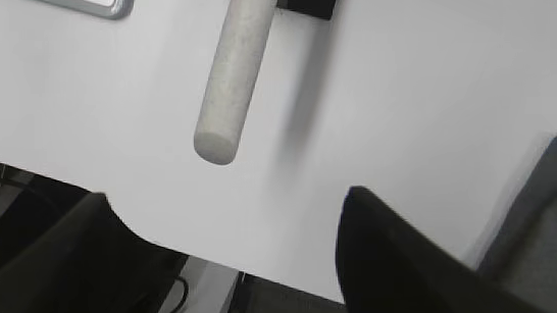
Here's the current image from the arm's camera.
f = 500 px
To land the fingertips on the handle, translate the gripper 1.0 centimeters right, 3.3 centimeters up and 9.0 centimeters forward.
